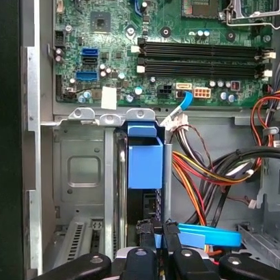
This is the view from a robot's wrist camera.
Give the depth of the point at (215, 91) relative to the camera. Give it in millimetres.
I'd say 304 mm.
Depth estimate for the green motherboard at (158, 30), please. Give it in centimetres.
Roughly 29.3 cm from the viewpoint.
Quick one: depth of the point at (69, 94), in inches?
Its depth is about 11.2 in.
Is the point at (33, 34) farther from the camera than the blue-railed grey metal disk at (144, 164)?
no
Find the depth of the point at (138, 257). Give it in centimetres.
Roughly 10.7 cm.
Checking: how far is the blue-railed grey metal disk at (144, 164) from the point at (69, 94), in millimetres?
About 158 mm, straight-line.
